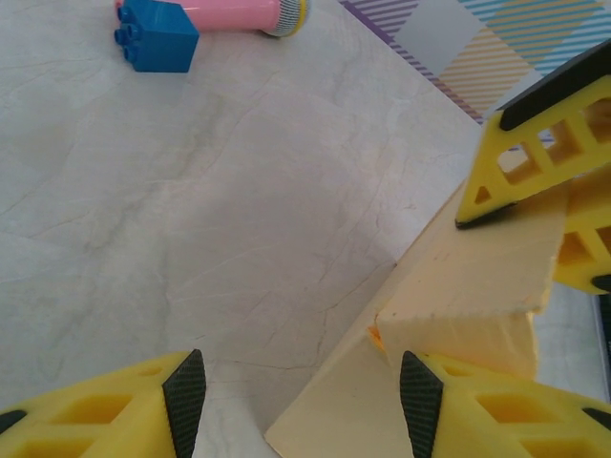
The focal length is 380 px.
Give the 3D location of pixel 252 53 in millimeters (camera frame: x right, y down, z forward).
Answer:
(-42, -154, 326)

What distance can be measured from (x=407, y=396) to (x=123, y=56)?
0.873 feet

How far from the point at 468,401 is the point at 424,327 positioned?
0.02 metres

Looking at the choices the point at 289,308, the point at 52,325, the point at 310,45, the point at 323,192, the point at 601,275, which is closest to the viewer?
the point at 601,275

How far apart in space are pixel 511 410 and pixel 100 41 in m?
0.29

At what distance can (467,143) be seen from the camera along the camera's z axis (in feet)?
1.47

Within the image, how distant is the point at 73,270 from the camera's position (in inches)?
6.50

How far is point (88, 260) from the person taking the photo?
0.558ft

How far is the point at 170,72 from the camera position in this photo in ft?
0.86

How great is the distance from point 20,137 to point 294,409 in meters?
0.18

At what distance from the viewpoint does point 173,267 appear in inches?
7.41

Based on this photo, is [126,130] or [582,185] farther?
[126,130]

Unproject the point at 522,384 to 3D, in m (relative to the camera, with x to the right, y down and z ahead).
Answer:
(0.042, 0.029, 0.071)

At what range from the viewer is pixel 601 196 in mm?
105

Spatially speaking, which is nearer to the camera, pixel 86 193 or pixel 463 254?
pixel 463 254

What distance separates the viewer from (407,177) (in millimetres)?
341

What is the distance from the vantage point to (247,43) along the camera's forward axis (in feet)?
1.09
